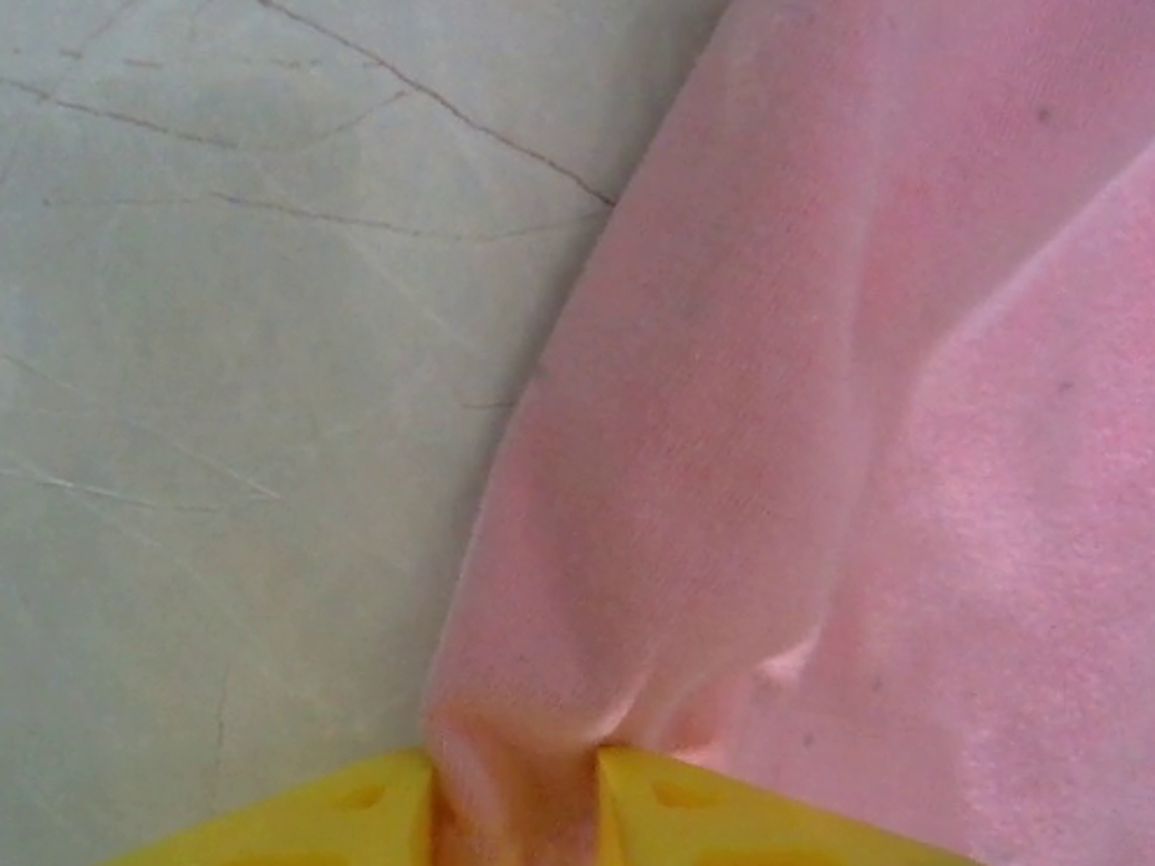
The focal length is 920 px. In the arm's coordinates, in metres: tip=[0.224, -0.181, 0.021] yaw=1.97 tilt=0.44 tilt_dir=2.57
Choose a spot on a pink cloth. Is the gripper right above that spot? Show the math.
Pink cloth: at (876, 521)
Spot straight below the gripper: (519, 795)
Offset right in the image ≈ 0.043 m
Offset up in the image ≈ 0.024 m
Image right, in the arm's axes = (cos(yaw), sin(yaw)) = (cos(1.97), sin(1.97)) = (-0.389, 0.921)
Image up, in the arm's axes = (-sin(yaw), cos(yaw)) = (-0.921, -0.389)
Move = offset right × image right + offset up × image up = 0.043 × (-0.389, 0.921) + 0.024 × (-0.921, -0.389) = (-0.039, 0.030) m
New position = tip + move = (0.224, -0.181) + (-0.039, 0.030) = (0.185, -0.151) m
Distance to move = √((-0.039)² + 0.030²) = 0.049 m
Lined up (within 0.02 m)? 0.049 ≥ 0.02, so no
